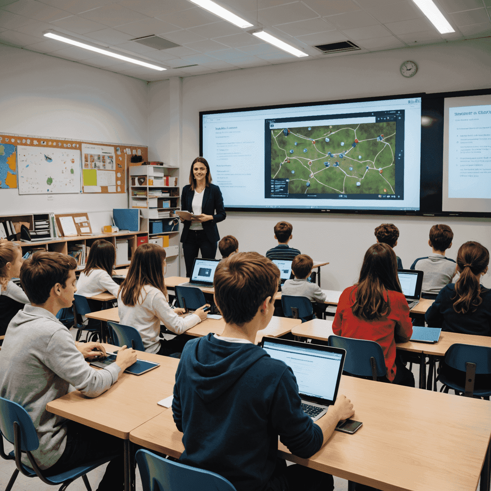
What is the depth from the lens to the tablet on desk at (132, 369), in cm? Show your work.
Edge pixels: (90, 363), (158, 365)
Real span across the line of sight ≈ 32.5 cm
Apparent span = sqrt((158 - 90)^2 + (365 - 363)^2) = 68 px
Focal length ≈ 450 px
Distance from the camera = focal length * real span / apparent span = 450 * 32.5 / 68 = 215.1 cm
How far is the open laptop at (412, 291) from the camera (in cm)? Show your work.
Edge pixels: (411, 270), (410, 308)
Real span across the line of sight ≈ 31.2 cm
Apparent span = sqrt((411 - 410)^2 + (308 - 270)^2) = 38 px
Distance from the camera = focal length * real span / apparent span = 450 * 31.2 / 38 = 369.5 cm
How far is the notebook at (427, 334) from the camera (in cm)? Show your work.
Edge pixels: (412, 333), (439, 335)
Real span across the line of sight ≈ 16.5 cm
Apparent span = sqrt((439 - 412)^2 + (335 - 333)^2) = 27 px
Distance from the camera = focal length * real span / apparent span = 450 * 16.5 / 27 = 275.0 cm
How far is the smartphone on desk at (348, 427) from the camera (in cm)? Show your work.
Edge pixels: (338, 422), (359, 427)
Real span across the line of sight ≈ 7.4 cm
Apparent span = sqrt((359 - 338)^2 + (427 - 422)^2) = 22 px
Distance from the camera = focal length * real span / apparent span = 450 * 7.4 / 22 = 151.4 cm
